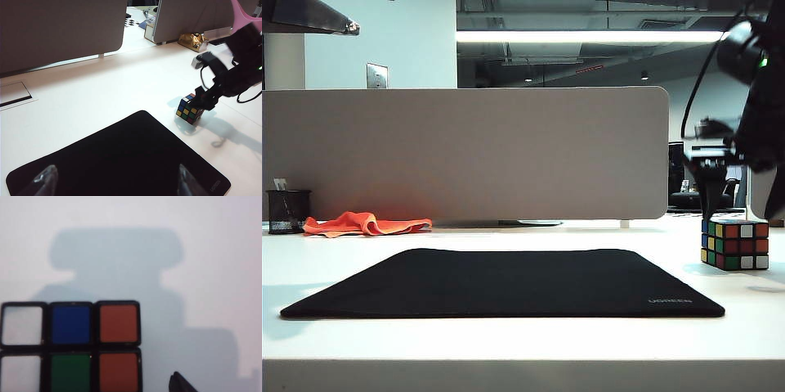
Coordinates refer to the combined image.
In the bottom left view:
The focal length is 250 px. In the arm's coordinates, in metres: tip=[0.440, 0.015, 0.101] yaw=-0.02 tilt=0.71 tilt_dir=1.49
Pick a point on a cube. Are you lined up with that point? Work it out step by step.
Cube: pixel (70, 356)
Where the gripper would land if it went straight down: (77, 378)
Gap right in the image ≈ -0.003 m
Gap up in the image ≈ 0.008 m
Image right, in the arm's axes = (cos(yaw), sin(yaw)) = (cos(-0.02), sin(-0.02)) = (1.000, -0.020)
Image up, in the arm's axes = (-sin(yaw), cos(yaw)) = (0.020, 1.000)
Move = gap right · image right + gap up · image up = -0.003 · (1.000, -0.020) + 0.008 · (0.020, 1.000) = (-0.003, 0.008) m
Target = tip + move = (0.440, 0.015) + (-0.003, 0.008) = (0.437, 0.023) m
Distance to move = √((-0.003)² + 0.008²) = 0.009 m
Lined up (within 0.02 m)? 0.009 < 0.02, so yes
